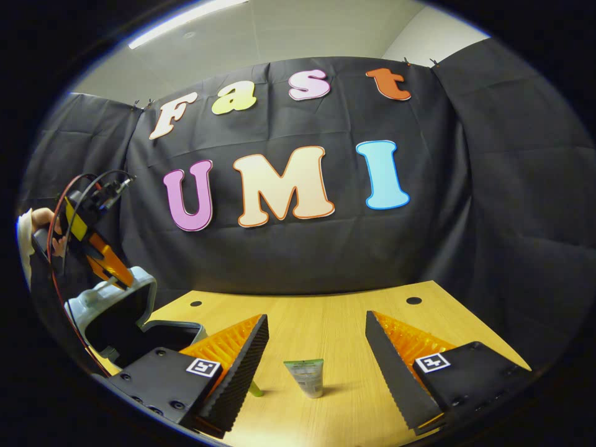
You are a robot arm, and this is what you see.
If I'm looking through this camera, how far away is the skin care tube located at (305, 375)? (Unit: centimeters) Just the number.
21.5

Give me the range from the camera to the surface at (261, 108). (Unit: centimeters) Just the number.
76.5

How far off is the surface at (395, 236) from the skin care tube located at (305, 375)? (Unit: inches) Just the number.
25.1

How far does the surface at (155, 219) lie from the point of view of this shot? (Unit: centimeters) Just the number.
79.1

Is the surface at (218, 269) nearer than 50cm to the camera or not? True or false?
false

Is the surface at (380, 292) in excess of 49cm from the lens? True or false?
true

